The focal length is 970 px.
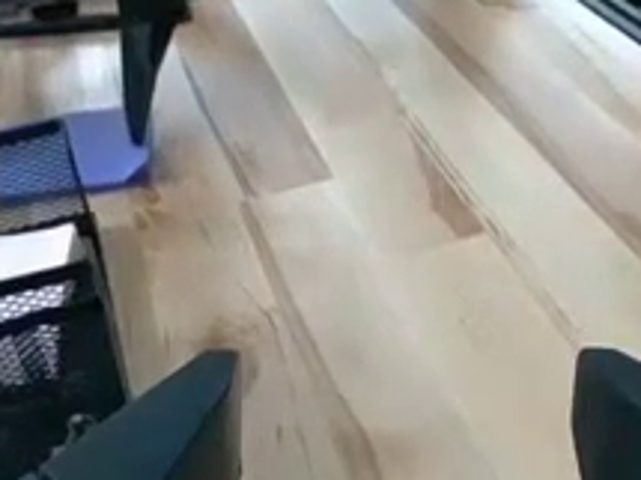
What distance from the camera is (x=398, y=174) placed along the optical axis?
0.424 m

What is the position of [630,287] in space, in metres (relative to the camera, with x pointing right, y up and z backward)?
(0.112, -0.017, -0.346)

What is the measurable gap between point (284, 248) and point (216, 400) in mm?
299

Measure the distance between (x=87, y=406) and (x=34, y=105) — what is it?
0.251 meters

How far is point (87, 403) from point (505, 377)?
0.137 metres

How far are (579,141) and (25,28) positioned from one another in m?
0.273

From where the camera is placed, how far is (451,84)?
1.599 feet

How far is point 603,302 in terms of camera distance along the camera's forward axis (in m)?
0.341

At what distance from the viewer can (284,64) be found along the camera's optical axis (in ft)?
1.731

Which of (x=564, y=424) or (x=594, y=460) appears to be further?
(x=564, y=424)

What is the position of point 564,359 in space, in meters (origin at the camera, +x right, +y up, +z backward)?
(0.082, -0.040, -0.321)

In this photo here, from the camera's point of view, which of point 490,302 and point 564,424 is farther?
point 490,302

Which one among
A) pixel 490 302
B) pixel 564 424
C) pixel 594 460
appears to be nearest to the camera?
pixel 594 460

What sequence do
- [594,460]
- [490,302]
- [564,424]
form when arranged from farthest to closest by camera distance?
[490,302] > [564,424] > [594,460]

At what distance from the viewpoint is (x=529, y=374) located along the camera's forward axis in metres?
0.316

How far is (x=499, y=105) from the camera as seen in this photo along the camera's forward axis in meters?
0.465

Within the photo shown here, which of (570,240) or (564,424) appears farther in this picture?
(570,240)

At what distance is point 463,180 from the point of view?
414 millimetres

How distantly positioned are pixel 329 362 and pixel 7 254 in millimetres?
134

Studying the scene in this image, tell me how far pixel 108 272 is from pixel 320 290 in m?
0.088

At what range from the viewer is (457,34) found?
0.533m

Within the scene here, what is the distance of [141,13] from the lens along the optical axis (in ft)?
1.505

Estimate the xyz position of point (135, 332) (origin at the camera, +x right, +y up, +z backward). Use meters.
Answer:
(-0.067, -0.034, -0.355)
